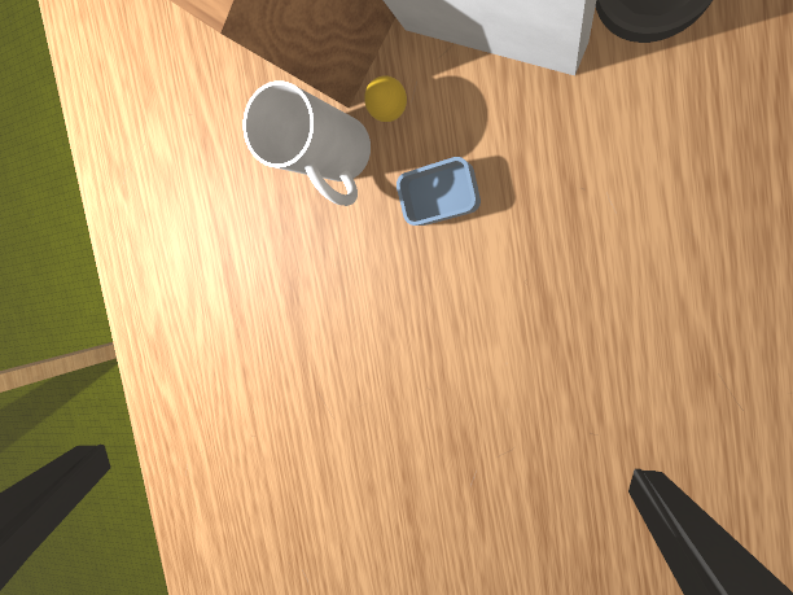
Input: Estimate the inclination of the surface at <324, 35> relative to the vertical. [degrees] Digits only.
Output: 0
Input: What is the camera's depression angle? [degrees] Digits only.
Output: 67
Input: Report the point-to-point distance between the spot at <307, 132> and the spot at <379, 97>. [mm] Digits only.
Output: 90
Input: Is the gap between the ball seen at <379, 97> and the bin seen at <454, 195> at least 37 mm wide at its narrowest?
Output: yes
